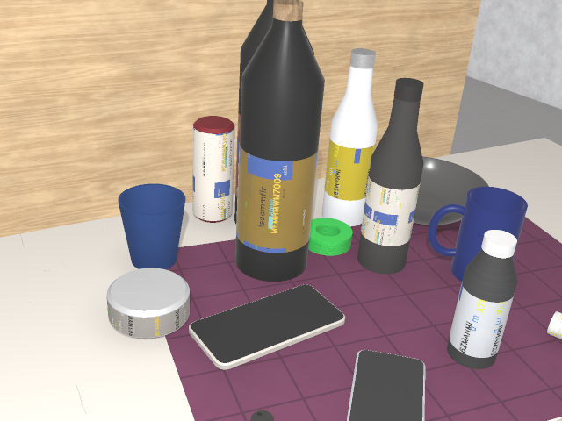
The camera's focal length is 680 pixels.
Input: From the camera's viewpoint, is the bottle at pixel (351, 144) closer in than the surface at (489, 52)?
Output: Yes.
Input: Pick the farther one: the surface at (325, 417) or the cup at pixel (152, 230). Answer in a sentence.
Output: From the camera's viewpoint, the farther of the surface at (325, 417) and the cup at pixel (152, 230) is the cup at pixel (152, 230).
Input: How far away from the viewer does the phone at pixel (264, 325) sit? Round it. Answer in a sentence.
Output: The phone at pixel (264, 325) lies at roughly 28 in from the camera.
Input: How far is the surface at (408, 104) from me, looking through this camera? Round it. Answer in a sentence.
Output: Measured from the camera, the surface at (408, 104) is 29 in away.
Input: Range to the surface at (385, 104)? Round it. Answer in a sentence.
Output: Measured from the camera, the surface at (385, 104) is 53 in away.
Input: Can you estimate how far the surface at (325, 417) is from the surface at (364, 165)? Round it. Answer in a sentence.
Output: In the real scene, the surface at (364, 165) and the surface at (325, 417) are separated by 14 in, point to point.
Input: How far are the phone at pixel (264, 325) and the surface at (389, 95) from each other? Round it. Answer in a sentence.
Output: The distance from the phone at pixel (264, 325) to the surface at (389, 95) is 30 in.
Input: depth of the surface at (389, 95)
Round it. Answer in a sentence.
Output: From the viewpoint of this photo, the surface at (389, 95) is 53 in away.
